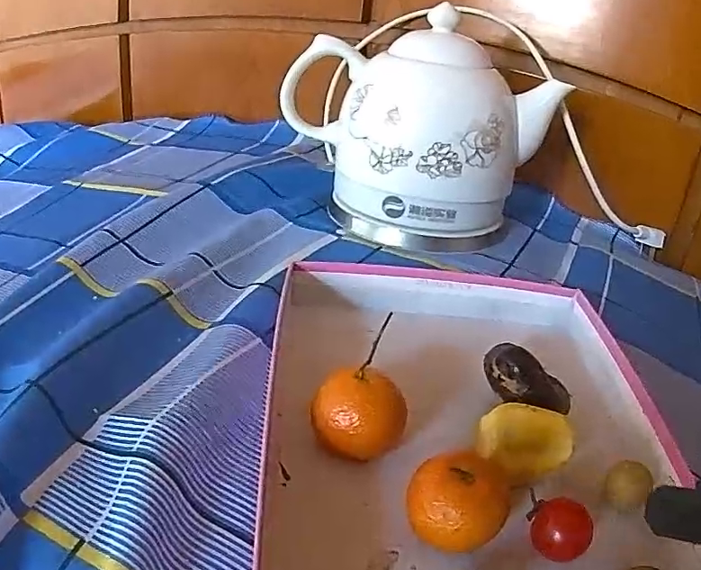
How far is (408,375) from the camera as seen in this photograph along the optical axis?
290 mm

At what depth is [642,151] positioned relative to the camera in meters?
0.511

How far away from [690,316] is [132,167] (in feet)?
1.902

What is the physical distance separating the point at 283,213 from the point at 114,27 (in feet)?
1.744

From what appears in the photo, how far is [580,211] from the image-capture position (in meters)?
0.571

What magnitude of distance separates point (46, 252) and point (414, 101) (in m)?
0.308

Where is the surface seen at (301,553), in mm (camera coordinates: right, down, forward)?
(-19, 100, 190)

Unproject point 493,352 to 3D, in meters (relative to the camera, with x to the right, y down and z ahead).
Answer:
(0.070, 0.031, 0.264)

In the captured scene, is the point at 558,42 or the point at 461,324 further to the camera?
the point at 558,42

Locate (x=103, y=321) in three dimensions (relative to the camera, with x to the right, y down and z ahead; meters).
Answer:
(-0.137, 0.014, 0.288)

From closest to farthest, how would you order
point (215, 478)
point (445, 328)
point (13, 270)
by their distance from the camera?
1. point (215, 478)
2. point (445, 328)
3. point (13, 270)

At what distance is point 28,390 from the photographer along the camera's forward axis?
0.748 ft

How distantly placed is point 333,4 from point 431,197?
333 millimetres

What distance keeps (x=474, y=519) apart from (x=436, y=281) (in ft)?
0.595

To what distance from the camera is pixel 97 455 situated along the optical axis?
0.739 feet

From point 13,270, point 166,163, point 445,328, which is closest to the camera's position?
point 445,328

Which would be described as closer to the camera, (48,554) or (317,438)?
(48,554)

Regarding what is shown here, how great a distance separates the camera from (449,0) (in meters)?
0.538

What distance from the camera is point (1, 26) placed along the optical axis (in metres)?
0.821

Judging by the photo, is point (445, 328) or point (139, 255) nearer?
point (445, 328)

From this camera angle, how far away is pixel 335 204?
48.3 centimetres

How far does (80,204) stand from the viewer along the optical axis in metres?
0.492

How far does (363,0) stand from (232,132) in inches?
9.38
